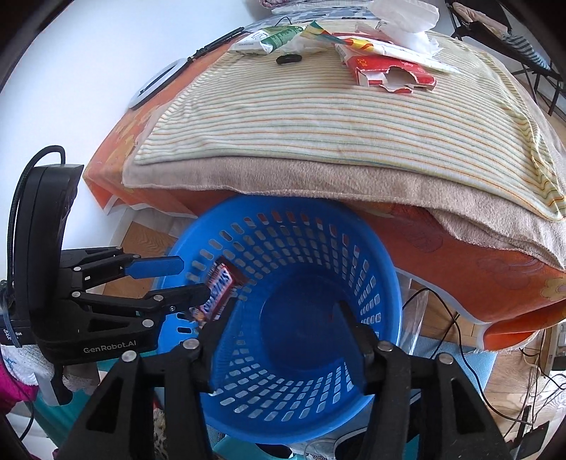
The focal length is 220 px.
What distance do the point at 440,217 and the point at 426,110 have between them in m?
0.11

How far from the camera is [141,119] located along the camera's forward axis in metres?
0.37

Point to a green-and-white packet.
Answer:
[272, 35]

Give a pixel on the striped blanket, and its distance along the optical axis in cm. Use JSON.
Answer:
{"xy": [318, 116], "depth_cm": 16.2}

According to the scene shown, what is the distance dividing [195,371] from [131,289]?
2.383 feet

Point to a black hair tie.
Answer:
(288,58)

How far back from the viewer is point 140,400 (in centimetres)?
4.6

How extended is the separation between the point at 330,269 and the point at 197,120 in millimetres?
305

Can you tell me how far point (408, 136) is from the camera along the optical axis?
0.431 feet

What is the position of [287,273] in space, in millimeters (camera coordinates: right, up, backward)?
(6, -52, -411)

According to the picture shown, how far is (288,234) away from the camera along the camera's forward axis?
29.6cm

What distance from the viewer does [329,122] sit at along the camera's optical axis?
0.513ft

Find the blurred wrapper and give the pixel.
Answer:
(219, 287)

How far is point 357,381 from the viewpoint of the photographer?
0.07 m

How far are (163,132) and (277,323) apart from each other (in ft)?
1.25

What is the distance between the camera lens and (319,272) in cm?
39.3

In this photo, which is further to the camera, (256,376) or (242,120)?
(256,376)

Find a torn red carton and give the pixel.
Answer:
(393, 72)

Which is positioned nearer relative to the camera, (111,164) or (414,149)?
(414,149)

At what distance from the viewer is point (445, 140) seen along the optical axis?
12.1cm

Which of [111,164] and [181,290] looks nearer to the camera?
[181,290]

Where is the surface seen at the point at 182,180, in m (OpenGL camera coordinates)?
(-0.106, 0.068, -0.201)
